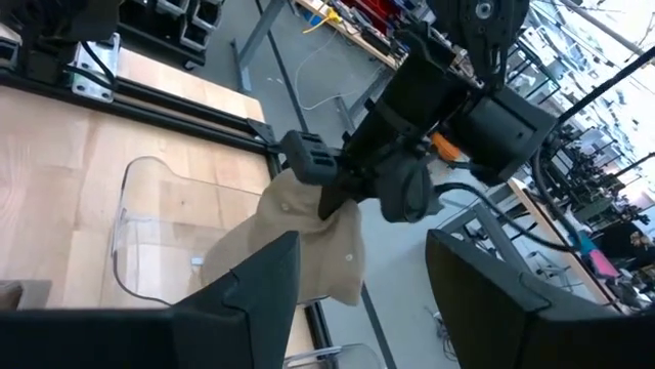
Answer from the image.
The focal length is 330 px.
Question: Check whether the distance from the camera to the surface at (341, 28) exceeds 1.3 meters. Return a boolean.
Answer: True

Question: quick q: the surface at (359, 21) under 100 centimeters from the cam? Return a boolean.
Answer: False

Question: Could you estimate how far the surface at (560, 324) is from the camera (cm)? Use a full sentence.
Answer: The surface at (560, 324) is at a depth of 5.2 centimeters.

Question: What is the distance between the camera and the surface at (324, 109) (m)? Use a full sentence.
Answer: The depth of the surface at (324, 109) is 3.055 meters.

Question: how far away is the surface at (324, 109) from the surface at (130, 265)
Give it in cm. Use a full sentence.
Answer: The segment joining the surface at (130, 265) and the surface at (324, 109) has a length of 279.1 centimeters.

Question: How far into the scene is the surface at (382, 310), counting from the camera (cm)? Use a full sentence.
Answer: The surface at (382, 310) lies at roughly 189.4 centimeters from the camera.

